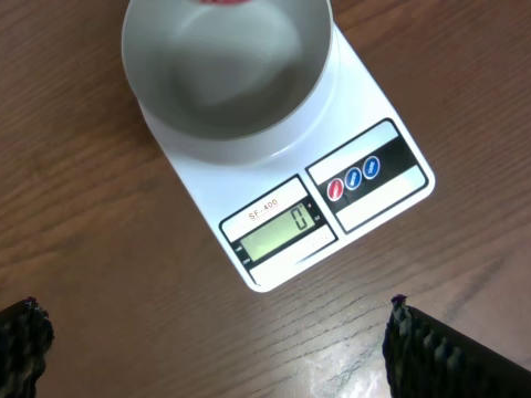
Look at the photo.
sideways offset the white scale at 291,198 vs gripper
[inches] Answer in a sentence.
The lateral shift required before the jaws line up with the white scale at 291,198 is 2.0 inches to the right.

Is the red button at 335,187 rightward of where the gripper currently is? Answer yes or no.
Yes

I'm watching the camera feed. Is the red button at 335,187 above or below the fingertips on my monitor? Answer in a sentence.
In the 2D image, the red button at 335,187 is above the fingertips.

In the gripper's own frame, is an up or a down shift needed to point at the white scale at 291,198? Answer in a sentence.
In the gripper's own frame, the vertical direction toward the white scale at 291,198 is down.

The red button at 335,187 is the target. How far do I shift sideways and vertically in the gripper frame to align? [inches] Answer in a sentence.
In the gripper's frame, pointing the fingers straight at the red button at 335,187 calls for a shift of 3.2 inches to the right and 1.2 inches down.

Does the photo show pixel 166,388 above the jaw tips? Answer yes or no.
No.

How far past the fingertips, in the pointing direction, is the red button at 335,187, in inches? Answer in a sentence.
In the pointing direction, the distance still to close between the jaws and the red button at 335,187 is 6.3 inches.

